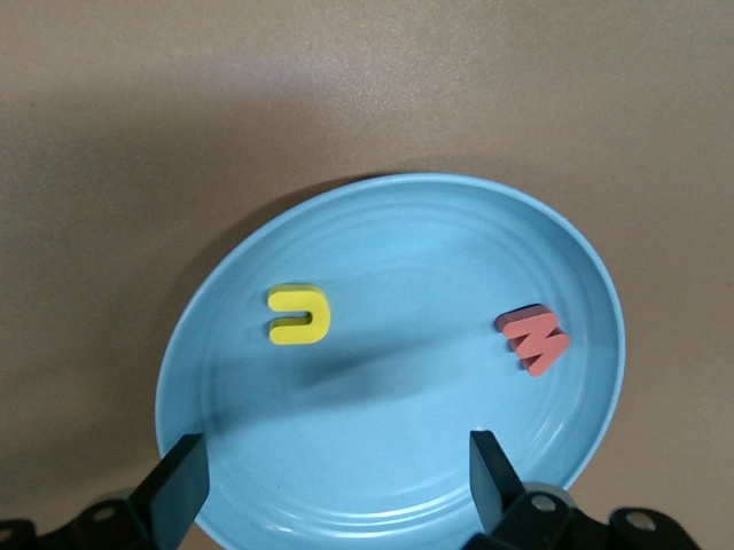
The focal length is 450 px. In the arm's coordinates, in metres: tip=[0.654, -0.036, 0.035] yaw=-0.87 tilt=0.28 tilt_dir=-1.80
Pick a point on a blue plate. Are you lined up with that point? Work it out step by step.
Blue plate: pixel (337, 435)
Going straight down, the gripper lands at: (330, 384)
Offset right in the image ≈ 0.002 m
Offset up in the image ≈ -0.028 m
Image right, in the arm's axes = (cos(yaw), sin(yaw)) = (cos(-0.87), sin(-0.87)) = (0.645, -0.764)
Image up, in the arm's axes = (-sin(yaw), cos(yaw)) = (0.764, 0.645)
Move = offset right · image right + offset up · image up = 0.002 · (0.645, -0.764) + (-0.028) · (0.764, 0.645) = (-0.020, -0.020) m
Target = tip + move = (0.654, -0.036) + (-0.020, -0.020) = (0.634, -0.056) m
Length of the move = √((-0.020)² + (-0.020)²) = 0.028 m
Lined up (within 0.02 m)? 0.028 ≥ 0.02, so no
